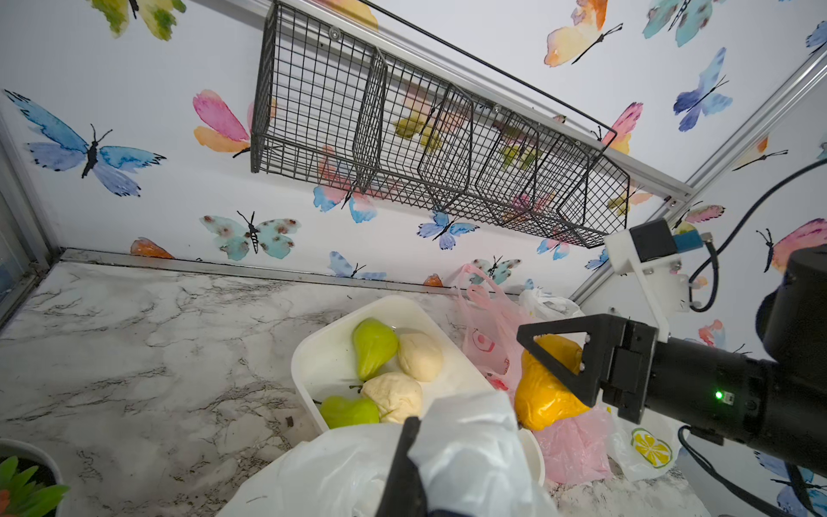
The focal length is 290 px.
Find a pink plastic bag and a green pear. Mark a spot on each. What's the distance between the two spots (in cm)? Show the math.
Pink plastic bag: pixel (573, 446), depth ≈ 46.6 cm
Green pear: pixel (374, 338), depth ≈ 45.8 cm
Gap across the image ≈ 35.7 cm
Depth gap = 46.6 − 45.8 = 0.8 cm
Straight-line distance = √(gap across the image² + depth gap²) = √(35.7² + 0.8²) = 35.7 cm
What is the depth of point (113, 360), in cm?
36.3
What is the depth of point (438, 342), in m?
0.510
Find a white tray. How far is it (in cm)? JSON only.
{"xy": [323, 367], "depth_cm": 45.9}
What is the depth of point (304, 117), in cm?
38.9
